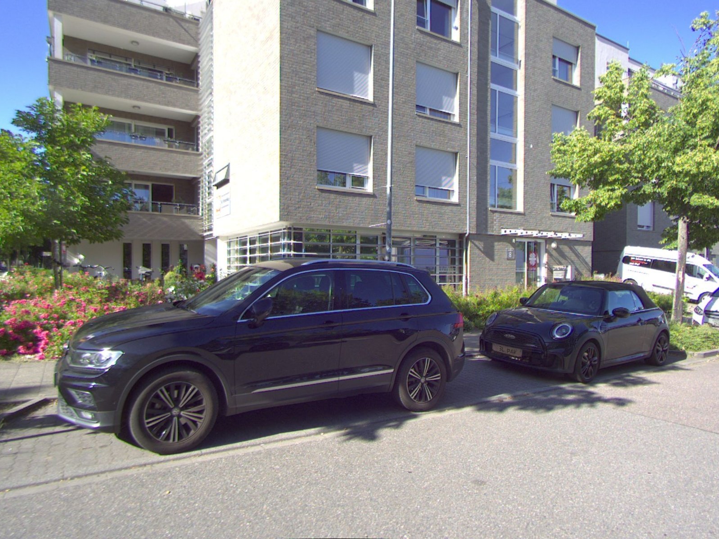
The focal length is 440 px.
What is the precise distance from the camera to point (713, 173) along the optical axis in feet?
28.6

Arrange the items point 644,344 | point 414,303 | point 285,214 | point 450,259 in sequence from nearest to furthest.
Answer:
point 414,303
point 644,344
point 285,214
point 450,259

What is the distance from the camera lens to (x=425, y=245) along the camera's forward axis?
17.0m

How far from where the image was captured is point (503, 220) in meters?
18.1

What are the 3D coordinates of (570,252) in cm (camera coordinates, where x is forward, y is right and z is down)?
(2087, 976, -75)

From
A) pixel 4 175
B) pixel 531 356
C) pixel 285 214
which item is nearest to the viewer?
pixel 531 356

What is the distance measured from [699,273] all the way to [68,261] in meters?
30.0

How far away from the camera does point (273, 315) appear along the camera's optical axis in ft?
12.9

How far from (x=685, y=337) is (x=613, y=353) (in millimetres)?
3681

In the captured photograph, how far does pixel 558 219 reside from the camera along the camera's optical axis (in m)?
20.2

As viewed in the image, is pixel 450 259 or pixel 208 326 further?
pixel 450 259

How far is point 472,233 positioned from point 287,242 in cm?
761

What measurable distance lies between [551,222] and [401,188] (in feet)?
27.9

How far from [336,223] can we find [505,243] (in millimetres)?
7820

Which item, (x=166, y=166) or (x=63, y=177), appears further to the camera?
(x=166, y=166)

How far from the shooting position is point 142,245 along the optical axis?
21777mm

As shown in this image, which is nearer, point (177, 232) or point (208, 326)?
point (208, 326)

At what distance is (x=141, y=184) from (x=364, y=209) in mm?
15357

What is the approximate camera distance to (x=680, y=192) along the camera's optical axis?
10.2 meters

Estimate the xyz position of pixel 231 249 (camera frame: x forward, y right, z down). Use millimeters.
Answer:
(19001, -5558, -814)

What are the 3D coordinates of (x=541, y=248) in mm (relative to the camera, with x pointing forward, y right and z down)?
(19802, 7971, -874)

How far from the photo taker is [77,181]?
975cm

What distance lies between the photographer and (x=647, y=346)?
809cm
